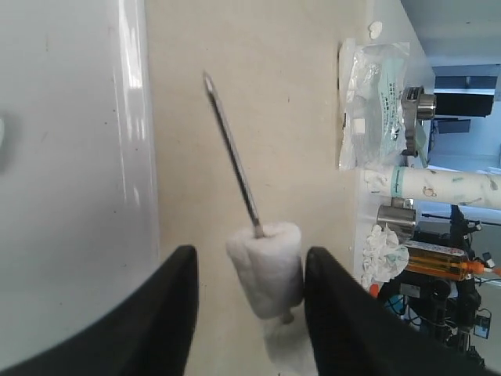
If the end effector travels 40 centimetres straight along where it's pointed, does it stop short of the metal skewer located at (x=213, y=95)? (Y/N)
N
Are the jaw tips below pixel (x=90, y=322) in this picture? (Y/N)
N
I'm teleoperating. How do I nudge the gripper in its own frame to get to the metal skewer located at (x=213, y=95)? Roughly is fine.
Left by 3 centimetres, up by 2 centimetres, forward by 20 centimetres
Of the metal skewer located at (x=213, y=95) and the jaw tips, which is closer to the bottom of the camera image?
The jaw tips
